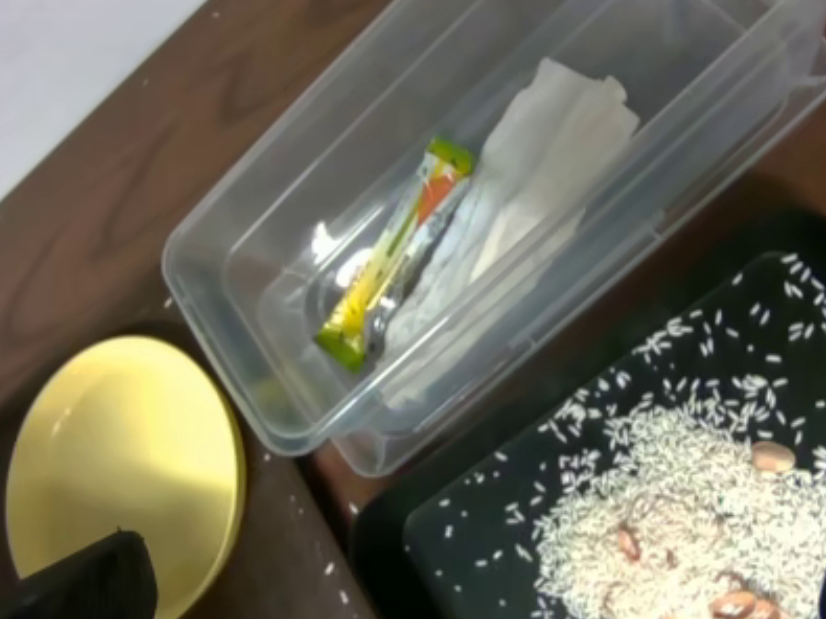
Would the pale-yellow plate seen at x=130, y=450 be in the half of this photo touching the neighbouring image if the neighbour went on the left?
yes
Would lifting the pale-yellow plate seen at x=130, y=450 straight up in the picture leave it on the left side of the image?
yes
